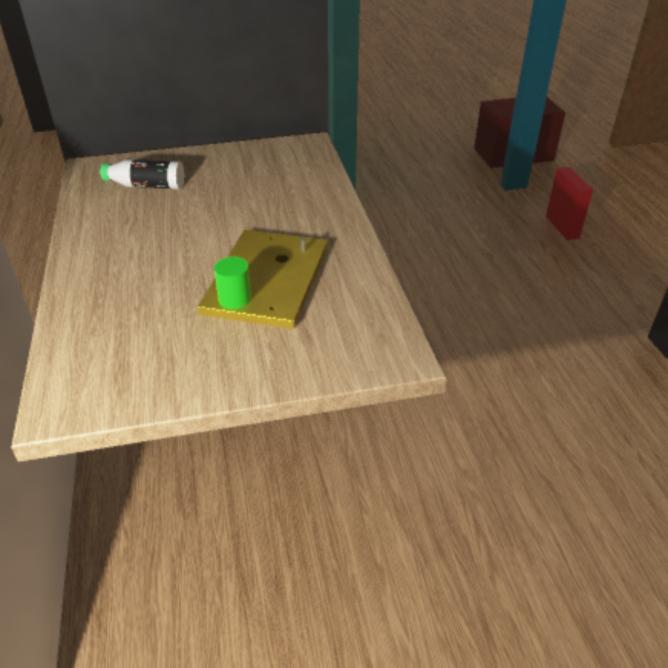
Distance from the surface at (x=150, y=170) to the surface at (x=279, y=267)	35.5 cm
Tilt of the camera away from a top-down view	48°
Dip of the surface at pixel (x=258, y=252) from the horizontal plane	0°
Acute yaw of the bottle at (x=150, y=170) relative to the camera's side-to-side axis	6°
